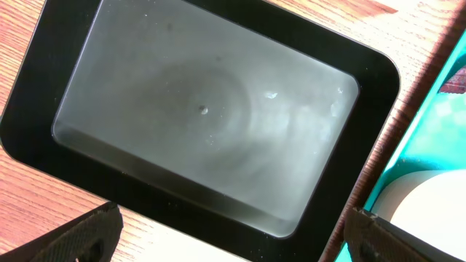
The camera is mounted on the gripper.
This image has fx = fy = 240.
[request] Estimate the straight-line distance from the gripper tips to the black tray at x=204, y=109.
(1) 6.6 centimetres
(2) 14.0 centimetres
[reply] 2
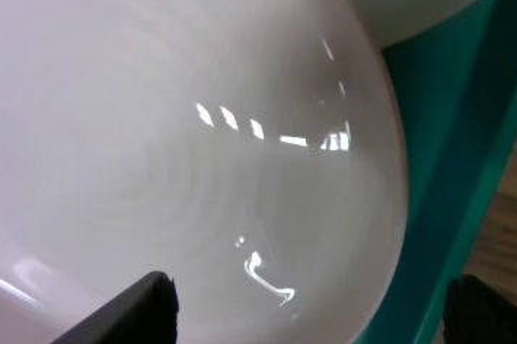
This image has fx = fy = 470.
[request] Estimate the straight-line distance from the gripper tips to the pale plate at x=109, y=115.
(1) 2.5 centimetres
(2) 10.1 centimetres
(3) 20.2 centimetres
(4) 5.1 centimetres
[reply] 2
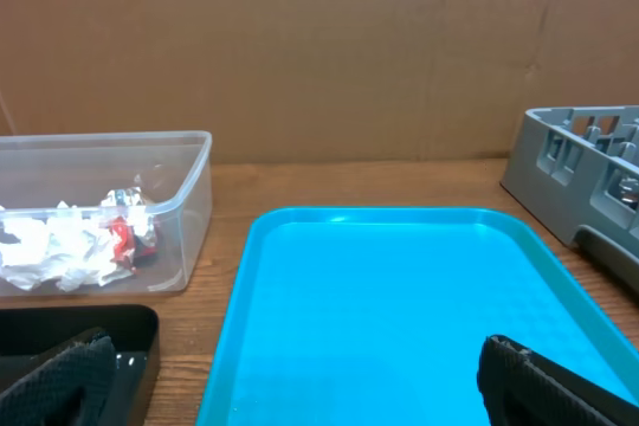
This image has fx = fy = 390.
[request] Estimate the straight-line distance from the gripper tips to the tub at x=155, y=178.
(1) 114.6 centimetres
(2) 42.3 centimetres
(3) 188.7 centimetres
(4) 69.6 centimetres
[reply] 2
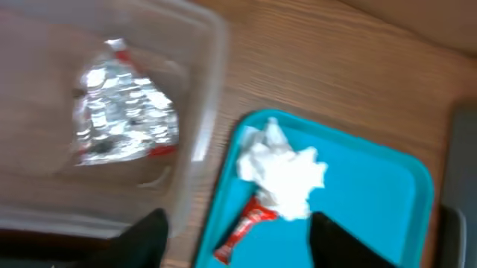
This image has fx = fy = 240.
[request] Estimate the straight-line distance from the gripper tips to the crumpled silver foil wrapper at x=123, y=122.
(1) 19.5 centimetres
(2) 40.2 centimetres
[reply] 1
